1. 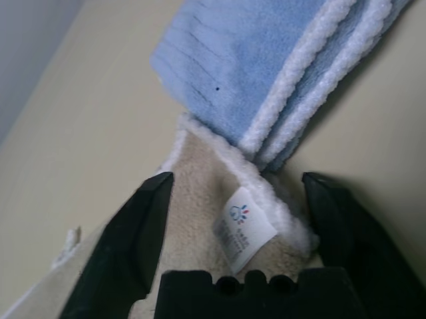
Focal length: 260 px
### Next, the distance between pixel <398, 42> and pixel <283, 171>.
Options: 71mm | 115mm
71mm

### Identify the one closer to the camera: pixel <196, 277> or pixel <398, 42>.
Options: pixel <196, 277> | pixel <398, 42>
pixel <196, 277>

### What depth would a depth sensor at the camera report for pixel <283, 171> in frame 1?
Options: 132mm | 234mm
132mm

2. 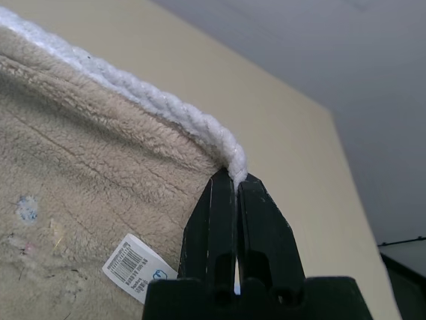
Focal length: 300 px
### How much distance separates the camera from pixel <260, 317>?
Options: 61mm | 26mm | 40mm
61mm

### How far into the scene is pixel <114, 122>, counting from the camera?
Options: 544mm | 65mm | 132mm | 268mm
132mm

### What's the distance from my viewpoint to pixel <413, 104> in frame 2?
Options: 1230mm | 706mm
1230mm

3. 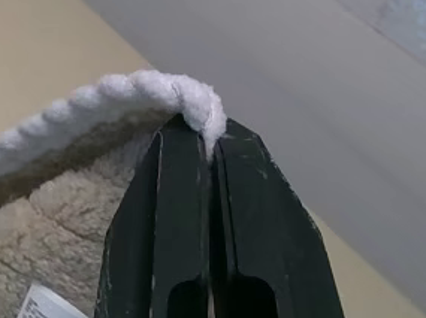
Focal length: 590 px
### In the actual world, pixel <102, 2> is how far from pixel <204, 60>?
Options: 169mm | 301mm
301mm

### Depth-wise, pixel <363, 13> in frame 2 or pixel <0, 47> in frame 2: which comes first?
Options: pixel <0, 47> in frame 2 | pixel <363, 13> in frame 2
pixel <0, 47> in frame 2

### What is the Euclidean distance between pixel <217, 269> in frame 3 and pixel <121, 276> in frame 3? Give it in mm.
15mm

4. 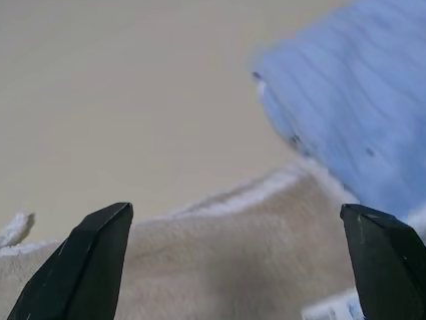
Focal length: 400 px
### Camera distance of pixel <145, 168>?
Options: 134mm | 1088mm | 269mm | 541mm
269mm

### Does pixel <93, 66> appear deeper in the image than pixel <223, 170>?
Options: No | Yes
Yes

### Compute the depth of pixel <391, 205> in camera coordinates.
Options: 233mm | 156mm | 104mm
156mm

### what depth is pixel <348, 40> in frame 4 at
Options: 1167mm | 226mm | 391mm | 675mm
226mm

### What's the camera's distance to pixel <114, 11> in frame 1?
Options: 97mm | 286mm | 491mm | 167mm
491mm

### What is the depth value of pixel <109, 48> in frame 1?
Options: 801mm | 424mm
424mm

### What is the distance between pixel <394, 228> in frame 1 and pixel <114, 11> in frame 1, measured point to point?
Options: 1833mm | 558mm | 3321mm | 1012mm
558mm

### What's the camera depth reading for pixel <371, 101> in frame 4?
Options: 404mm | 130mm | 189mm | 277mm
189mm

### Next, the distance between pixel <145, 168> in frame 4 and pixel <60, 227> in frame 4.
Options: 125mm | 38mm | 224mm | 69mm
69mm

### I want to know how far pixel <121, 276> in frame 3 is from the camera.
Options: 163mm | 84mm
84mm

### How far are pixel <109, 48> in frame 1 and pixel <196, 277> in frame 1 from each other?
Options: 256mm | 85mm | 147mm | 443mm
443mm

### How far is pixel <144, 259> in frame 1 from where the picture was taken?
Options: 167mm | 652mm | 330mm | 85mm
85mm

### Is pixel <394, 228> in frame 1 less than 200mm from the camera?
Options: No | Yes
Yes

